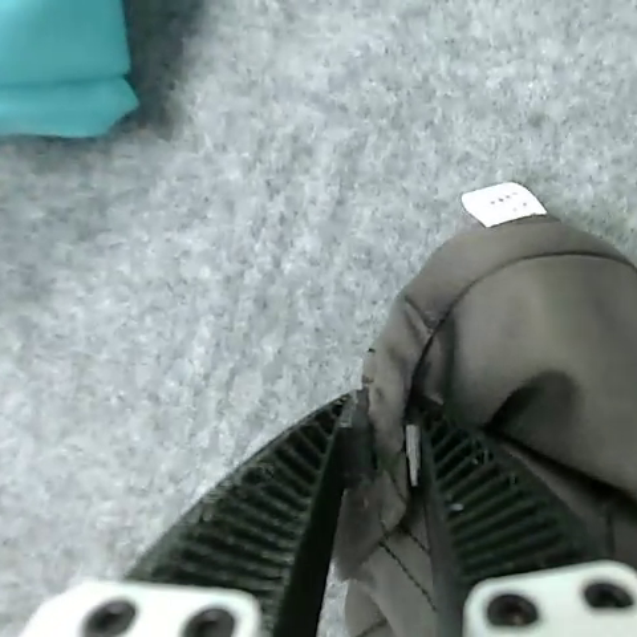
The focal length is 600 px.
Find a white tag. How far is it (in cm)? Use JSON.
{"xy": [496, 205], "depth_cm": 14.0}
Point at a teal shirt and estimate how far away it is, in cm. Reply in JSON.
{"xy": [64, 56], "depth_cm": 11.7}
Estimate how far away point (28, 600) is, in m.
0.151
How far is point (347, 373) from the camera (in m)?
0.149
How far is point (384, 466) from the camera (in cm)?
12.8
